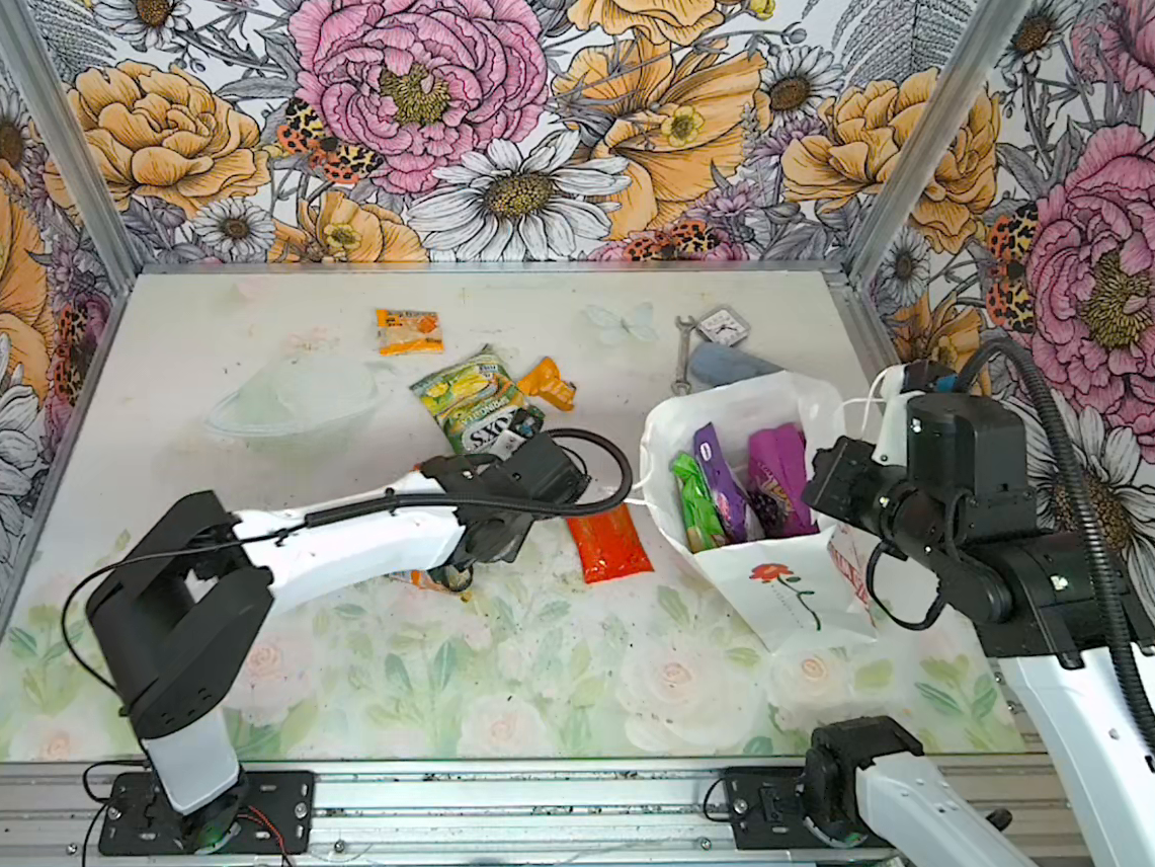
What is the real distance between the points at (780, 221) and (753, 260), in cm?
8.8
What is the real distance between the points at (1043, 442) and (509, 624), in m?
0.659
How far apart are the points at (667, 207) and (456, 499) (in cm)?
74.8
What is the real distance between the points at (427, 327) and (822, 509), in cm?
63.2
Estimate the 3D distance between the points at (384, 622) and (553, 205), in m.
0.649
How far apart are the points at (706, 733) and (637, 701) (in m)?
0.079
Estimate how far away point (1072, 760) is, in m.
0.439
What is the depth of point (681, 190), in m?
1.169
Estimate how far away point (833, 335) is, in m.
1.158
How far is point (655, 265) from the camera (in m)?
1.291
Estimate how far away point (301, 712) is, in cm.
81.5
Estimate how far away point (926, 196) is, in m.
1.113
